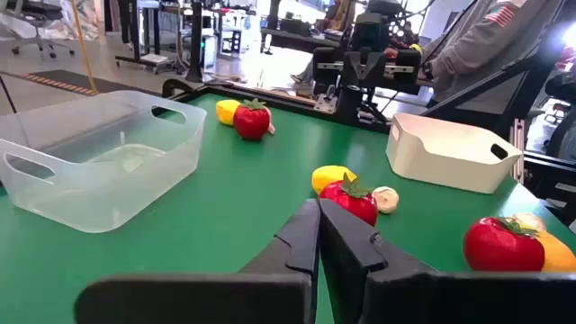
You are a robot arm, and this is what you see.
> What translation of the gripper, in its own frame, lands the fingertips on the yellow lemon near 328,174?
4.0 centimetres to the right, 8.9 centimetres down and 26.6 centimetres forward
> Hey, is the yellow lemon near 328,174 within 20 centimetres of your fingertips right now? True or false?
false
